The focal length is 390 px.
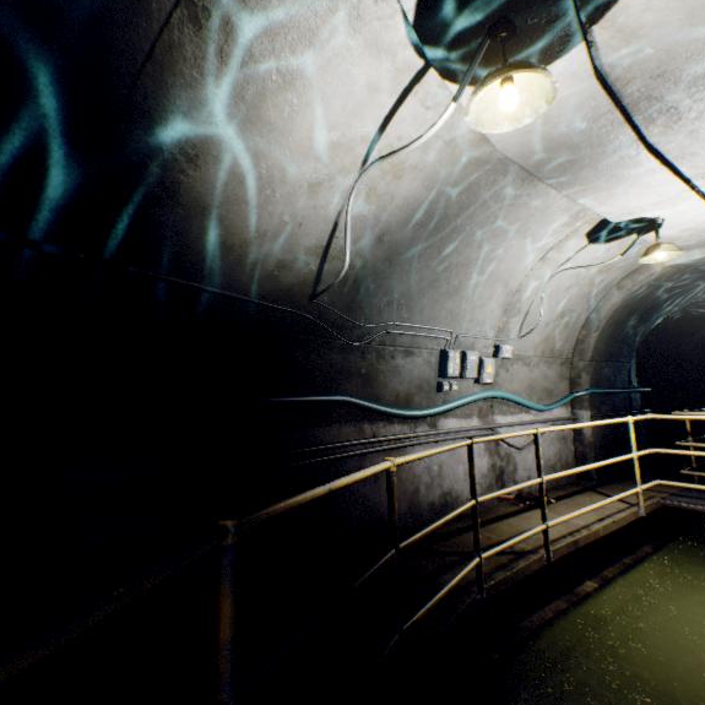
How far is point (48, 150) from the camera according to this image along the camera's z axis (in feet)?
5.75

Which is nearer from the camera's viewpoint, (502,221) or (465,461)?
(502,221)

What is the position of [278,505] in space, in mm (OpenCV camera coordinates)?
(-281, 581, 1501)

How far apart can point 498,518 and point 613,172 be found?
426cm

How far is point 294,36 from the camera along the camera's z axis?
2147 mm

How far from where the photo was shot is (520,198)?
14.4ft

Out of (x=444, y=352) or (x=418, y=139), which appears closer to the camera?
(x=418, y=139)

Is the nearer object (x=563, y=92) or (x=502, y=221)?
(x=563, y=92)

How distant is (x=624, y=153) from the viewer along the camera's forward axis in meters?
3.59

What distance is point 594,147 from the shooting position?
3479 mm

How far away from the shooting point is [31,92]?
1.59 m

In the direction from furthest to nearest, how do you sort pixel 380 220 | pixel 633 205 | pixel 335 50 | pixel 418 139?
pixel 633 205, pixel 380 220, pixel 418 139, pixel 335 50

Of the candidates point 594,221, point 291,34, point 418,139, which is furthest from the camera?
point 594,221

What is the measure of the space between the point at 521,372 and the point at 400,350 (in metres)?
2.87

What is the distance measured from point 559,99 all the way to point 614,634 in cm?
533

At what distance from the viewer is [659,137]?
354cm

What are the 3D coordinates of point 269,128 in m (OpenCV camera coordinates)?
(-0.55, -1.48, 2.52)

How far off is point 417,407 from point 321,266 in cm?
244

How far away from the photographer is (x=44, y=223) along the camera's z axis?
1867mm

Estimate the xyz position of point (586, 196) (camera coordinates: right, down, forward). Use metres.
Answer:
(2.58, -1.72, 4.37)

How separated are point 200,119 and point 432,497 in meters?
4.84

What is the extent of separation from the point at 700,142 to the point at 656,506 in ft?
16.5

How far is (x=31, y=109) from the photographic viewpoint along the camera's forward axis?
5.33ft
